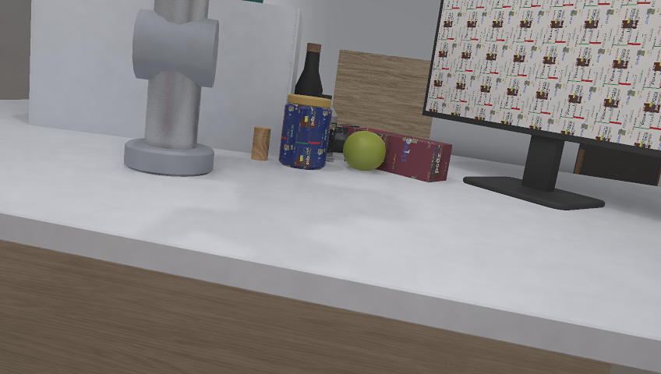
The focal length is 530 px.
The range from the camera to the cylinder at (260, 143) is ninety-eight centimetres.
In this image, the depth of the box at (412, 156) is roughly one hundred one centimetres.
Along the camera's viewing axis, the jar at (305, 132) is ninety-three centimetres out.
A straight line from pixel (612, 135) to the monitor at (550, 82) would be fifteen centimetres long.
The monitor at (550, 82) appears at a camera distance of ninety-eight centimetres.
